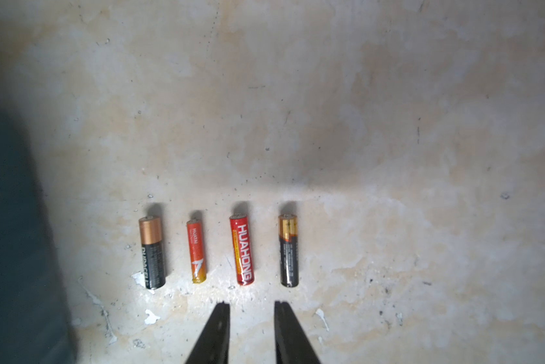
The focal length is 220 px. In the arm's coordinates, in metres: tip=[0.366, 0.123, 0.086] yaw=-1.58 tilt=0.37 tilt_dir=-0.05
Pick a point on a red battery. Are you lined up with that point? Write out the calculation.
Red battery: pixel (241, 250)
Spot straight below the gripper: (247, 259)
Error right in the image ≈ -0.004 m
Error up in the image ≈ 0.007 m
Image right, in the arm's axes = (cos(yaw), sin(yaw)) = (cos(-1.58), sin(-1.58)) = (-0.009, -1.000)
Image up, in the arm's axes = (-sin(yaw), cos(yaw)) = (1.000, -0.009)
Move = error right × image right + error up × image up = -0.004 × (-0.009, -1.000) + 0.007 × (1.000, -0.009) = (0.007, 0.004) m
Goal = tip + move = (0.366, 0.123) + (0.007, 0.004) = (0.373, 0.127) m
Length of the move = √(0.007² + 0.004²) = 0.008 m
Lined up (within 0.02 m)? 0.008 < 0.02, so yes
